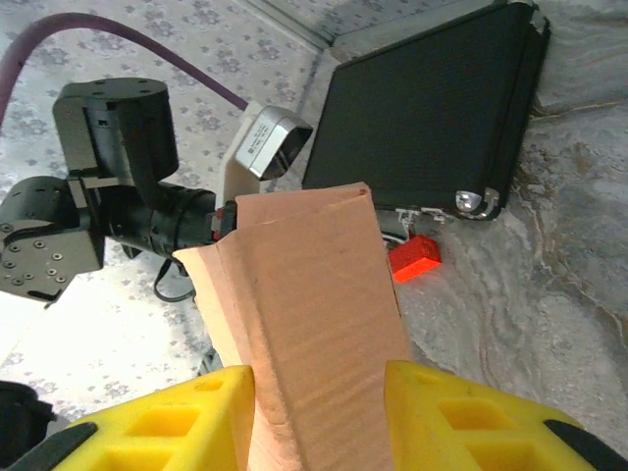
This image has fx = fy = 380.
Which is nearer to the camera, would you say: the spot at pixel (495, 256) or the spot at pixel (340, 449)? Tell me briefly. Should be the spot at pixel (340, 449).
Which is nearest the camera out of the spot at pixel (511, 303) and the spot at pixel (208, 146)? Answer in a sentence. The spot at pixel (511, 303) is closer to the camera.
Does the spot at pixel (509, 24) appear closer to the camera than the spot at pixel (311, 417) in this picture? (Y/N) N.
